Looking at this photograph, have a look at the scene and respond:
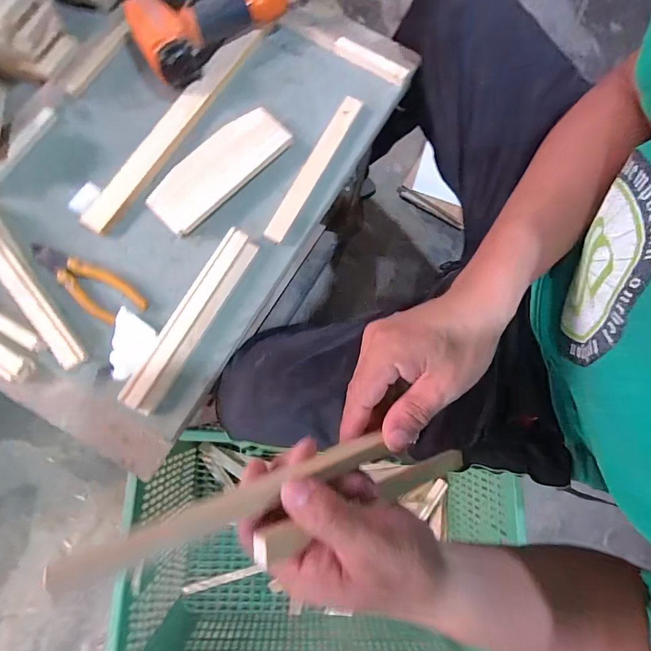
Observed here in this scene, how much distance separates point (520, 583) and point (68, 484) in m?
0.92

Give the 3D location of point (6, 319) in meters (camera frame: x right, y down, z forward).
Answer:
(-0.352, -0.007, 0.405)

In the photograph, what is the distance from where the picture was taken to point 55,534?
787 mm

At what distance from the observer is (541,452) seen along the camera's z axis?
0.38 metres

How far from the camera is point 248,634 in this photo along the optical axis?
2.299 feet

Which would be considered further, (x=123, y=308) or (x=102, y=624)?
(x=102, y=624)

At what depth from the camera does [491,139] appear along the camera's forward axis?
1.500 feet

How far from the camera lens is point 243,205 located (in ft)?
1.52

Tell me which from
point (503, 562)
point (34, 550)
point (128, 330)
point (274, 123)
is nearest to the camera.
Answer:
point (503, 562)

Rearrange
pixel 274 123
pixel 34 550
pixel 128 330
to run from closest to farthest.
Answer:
pixel 128 330, pixel 274 123, pixel 34 550

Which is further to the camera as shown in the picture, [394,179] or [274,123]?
[394,179]

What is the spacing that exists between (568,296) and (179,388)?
40.0 centimetres

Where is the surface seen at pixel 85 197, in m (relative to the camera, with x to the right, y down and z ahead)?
(-0.298, -0.159, 0.454)

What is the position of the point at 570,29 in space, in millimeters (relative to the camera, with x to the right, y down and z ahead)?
(767, -925, 1146)

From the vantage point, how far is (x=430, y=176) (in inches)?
38.00

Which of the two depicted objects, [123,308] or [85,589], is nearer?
[123,308]

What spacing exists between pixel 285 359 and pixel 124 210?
280mm

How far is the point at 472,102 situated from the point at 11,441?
112.3 centimetres

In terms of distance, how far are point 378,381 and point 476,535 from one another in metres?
0.61

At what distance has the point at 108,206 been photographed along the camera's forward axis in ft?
1.49

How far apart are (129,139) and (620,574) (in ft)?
2.33

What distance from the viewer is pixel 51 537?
2.576 feet

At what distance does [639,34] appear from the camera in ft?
3.74
